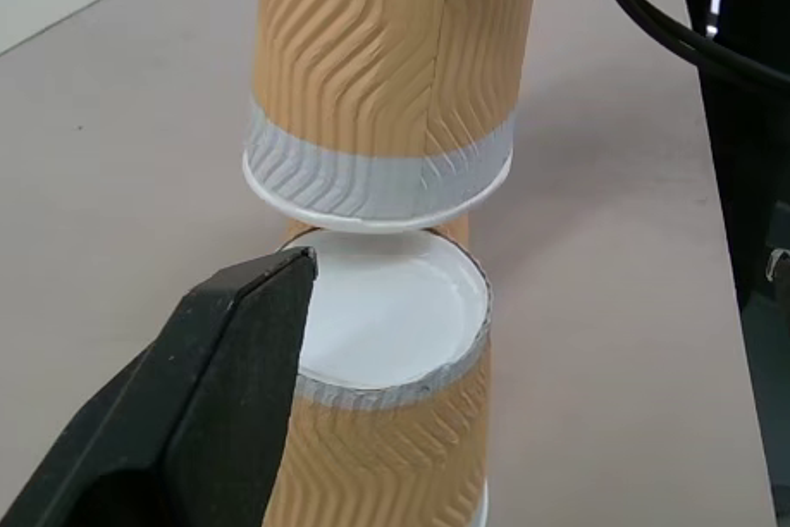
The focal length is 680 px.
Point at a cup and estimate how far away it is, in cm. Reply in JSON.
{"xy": [391, 37], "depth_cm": 12.7}
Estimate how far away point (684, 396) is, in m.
0.245
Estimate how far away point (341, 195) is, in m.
0.141
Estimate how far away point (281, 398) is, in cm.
9.0
